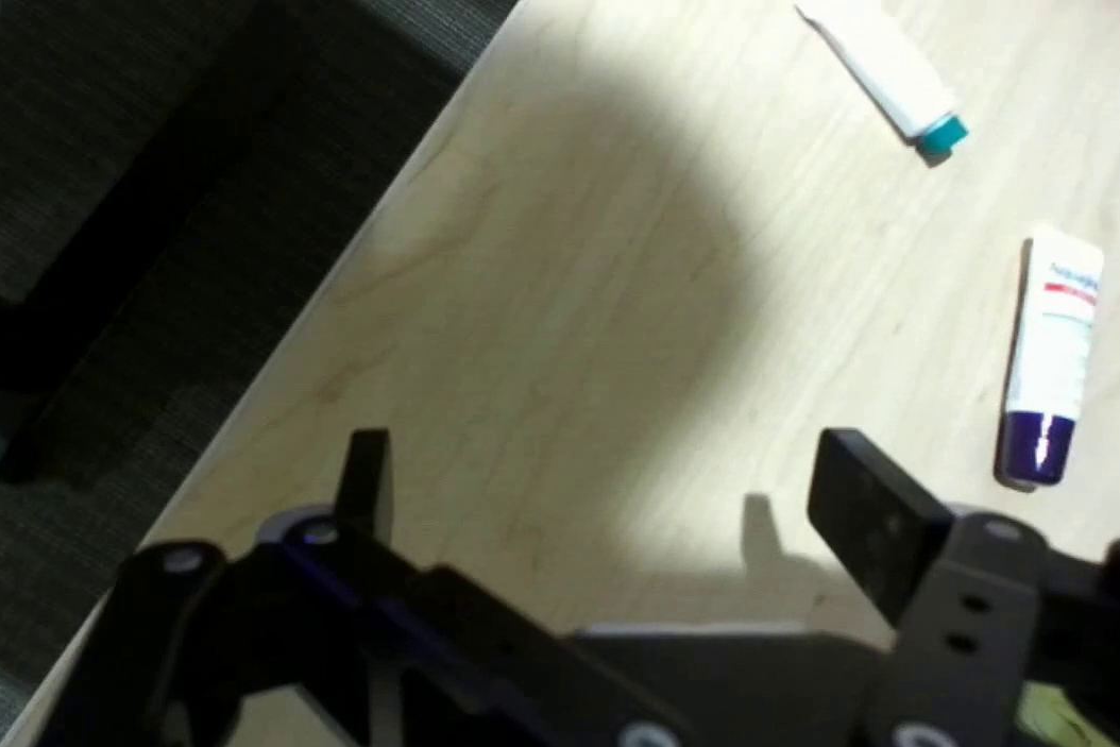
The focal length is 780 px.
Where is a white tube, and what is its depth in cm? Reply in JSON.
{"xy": [887, 65], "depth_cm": 25.7}
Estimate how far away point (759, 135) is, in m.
0.256
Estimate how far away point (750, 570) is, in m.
0.245
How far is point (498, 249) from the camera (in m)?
0.241
